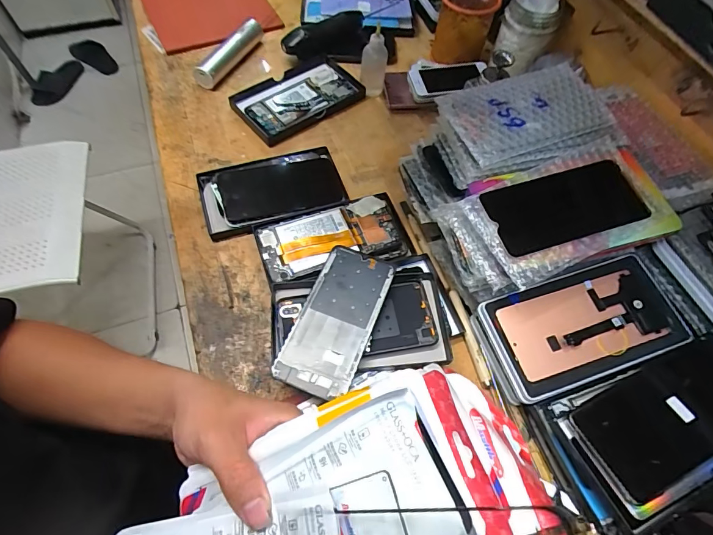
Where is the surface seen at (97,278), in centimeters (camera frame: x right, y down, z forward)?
(-73.6, 3.0, 113.8)

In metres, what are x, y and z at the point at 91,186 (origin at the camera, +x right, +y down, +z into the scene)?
(-0.836, -0.256, 1.263)

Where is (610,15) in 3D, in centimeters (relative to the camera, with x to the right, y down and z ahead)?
(29.4, -29.2, 46.7)

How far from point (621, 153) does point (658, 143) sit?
65 millimetres

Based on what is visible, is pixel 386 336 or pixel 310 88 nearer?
pixel 386 336

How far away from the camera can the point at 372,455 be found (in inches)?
9.28

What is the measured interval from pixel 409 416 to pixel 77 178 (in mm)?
887

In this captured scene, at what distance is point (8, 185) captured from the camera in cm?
77.9

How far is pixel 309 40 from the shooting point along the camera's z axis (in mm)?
594

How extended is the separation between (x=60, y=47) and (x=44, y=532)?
164.9 centimetres

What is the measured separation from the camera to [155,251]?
121.7 cm

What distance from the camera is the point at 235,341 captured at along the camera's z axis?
41.5 centimetres

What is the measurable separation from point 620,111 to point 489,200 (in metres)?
0.220

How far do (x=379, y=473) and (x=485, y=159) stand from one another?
0.927 feet

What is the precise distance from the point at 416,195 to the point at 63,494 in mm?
412

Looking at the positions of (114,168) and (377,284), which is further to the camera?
(114,168)

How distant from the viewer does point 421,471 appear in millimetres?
222

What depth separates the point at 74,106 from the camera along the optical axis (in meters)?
1.292

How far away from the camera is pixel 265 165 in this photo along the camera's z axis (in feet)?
1.655

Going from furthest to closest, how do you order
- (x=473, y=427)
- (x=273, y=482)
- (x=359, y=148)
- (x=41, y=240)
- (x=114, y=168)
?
1. (x=114, y=168)
2. (x=41, y=240)
3. (x=359, y=148)
4. (x=273, y=482)
5. (x=473, y=427)

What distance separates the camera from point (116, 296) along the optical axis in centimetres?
112.6

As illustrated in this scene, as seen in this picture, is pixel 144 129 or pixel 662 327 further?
pixel 144 129

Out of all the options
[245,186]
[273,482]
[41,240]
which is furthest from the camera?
[41,240]
